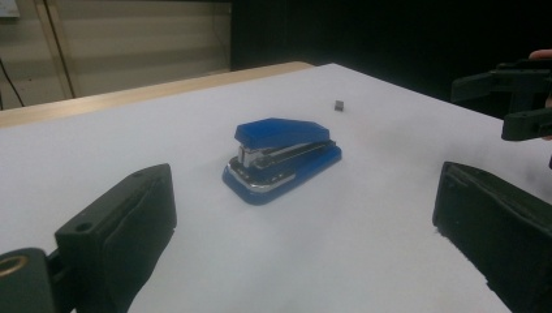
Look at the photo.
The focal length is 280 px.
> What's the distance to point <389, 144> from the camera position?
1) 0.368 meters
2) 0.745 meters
1) 0.368 meters
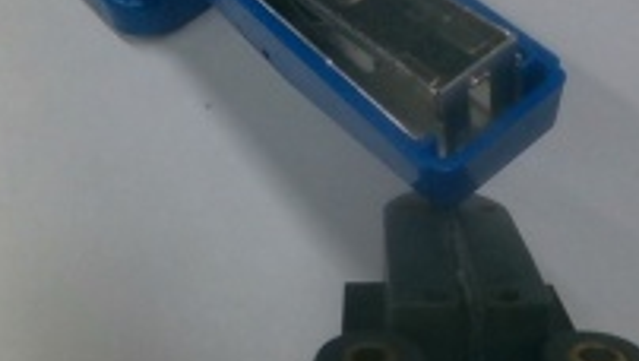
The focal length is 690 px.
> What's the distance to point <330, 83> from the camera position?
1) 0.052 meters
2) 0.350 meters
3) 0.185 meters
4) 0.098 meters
4) 0.098 meters
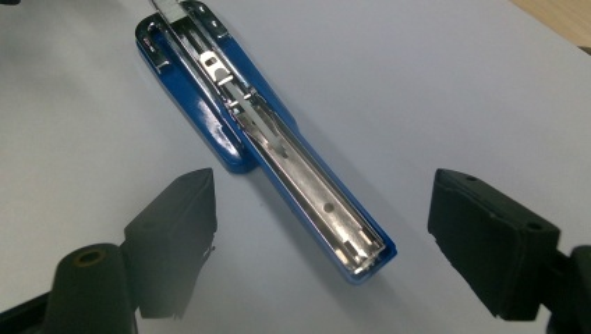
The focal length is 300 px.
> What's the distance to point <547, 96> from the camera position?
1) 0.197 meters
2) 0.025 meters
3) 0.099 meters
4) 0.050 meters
1) 0.197 meters
